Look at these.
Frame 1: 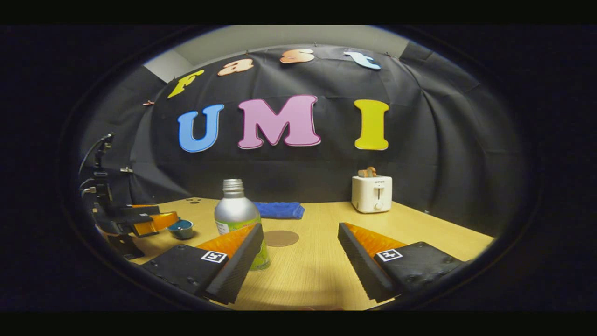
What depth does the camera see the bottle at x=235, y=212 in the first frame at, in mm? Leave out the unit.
173
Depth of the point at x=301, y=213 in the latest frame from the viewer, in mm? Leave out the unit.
516
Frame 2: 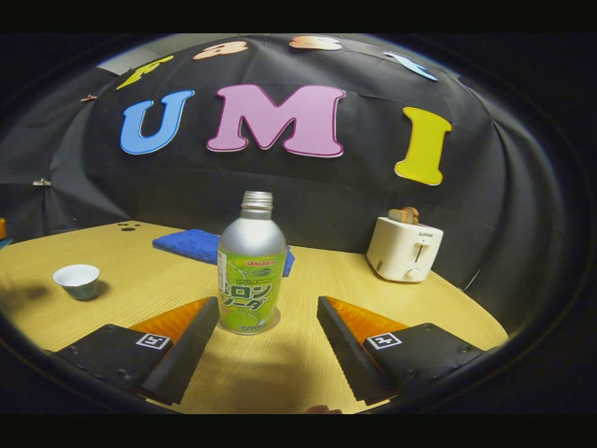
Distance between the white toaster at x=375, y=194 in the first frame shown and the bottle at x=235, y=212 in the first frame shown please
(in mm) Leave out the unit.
448
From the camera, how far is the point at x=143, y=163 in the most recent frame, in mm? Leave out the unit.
564
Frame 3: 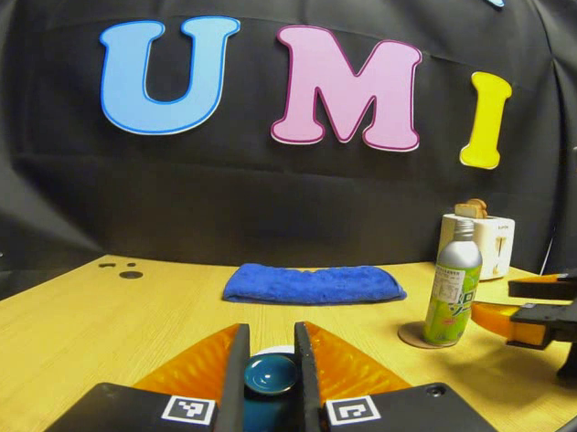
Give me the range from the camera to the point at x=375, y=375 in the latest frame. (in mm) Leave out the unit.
93
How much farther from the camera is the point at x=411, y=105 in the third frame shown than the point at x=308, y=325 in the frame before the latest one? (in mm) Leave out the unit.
397
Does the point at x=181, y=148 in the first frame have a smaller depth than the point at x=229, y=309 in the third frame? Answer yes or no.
No.
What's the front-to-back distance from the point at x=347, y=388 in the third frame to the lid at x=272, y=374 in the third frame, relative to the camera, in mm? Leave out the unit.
34
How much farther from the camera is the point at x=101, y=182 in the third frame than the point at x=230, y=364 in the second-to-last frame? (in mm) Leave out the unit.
435
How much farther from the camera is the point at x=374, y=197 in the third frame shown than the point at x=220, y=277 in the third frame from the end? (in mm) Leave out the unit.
623
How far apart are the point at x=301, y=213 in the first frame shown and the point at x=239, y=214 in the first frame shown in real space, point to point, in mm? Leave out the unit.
362
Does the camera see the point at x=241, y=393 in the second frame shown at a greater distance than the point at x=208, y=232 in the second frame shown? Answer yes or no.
No.
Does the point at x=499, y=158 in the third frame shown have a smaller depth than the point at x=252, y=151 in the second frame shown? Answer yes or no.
No.
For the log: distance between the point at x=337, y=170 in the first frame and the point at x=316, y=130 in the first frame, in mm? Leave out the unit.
211
